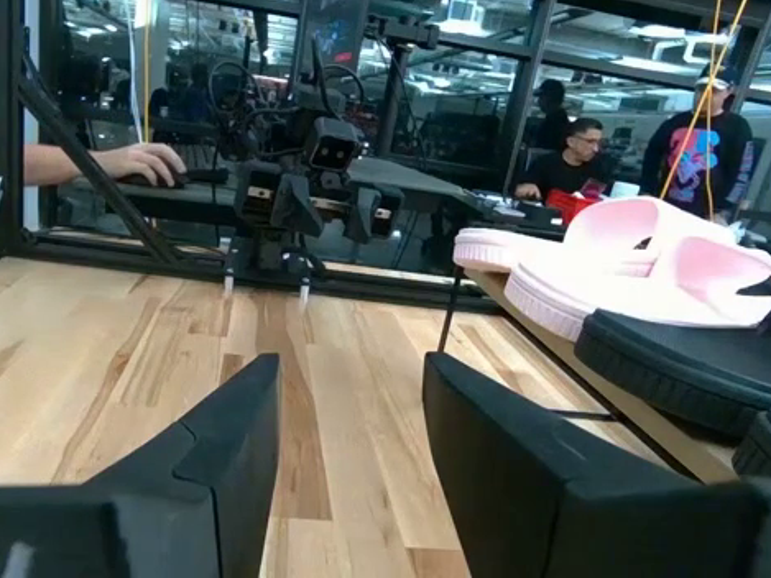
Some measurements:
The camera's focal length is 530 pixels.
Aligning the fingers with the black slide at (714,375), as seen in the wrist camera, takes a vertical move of 5.4 cm down.
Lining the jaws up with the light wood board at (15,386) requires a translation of 25.2 cm to the left and 17.5 cm down.
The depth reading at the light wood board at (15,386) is 43.2 cm.
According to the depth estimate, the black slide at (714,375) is 21.3 cm from the camera.
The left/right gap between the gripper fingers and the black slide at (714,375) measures 15.2 cm to the right.
